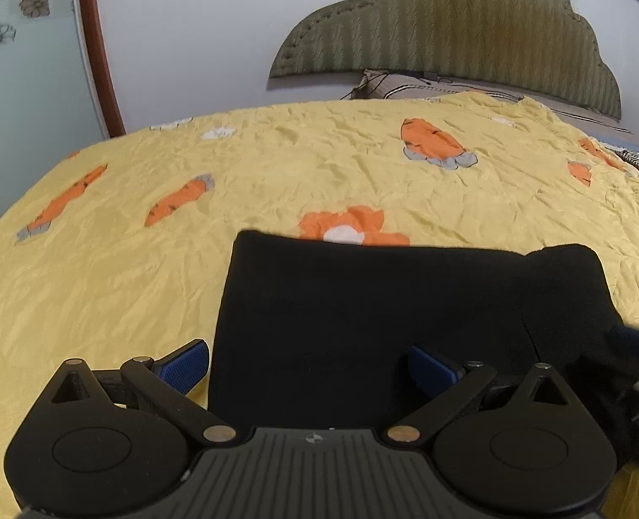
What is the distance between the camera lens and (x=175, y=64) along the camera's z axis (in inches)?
41.75

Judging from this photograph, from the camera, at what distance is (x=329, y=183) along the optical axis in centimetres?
32.5

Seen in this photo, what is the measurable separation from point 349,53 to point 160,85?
81.9 cm

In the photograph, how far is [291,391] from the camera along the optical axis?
0.466 feet

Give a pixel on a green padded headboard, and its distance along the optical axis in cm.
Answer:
(443, 34), 100.7 cm

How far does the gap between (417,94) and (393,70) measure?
16.69 inches

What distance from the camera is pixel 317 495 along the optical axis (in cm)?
4.2

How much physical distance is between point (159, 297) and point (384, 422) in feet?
0.59

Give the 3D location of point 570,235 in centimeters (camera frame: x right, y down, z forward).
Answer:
(25.9, -2.8, 24.7)

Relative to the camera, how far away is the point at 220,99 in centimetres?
119.4

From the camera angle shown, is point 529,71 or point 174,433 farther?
point 529,71

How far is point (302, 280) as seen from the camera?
0.609 ft

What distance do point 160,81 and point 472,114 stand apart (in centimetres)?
124.6

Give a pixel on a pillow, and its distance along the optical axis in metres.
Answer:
(401, 86), 0.900 metres

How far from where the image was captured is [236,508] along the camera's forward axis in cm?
3.8

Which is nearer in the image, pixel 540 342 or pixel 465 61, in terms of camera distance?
pixel 540 342

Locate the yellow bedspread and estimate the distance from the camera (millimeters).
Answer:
[275, 164], 371 millimeters

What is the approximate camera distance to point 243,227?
275 mm

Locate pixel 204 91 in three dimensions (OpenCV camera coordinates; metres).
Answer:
(-0.489, -0.732, 1.159)

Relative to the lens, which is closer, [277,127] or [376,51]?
[277,127]
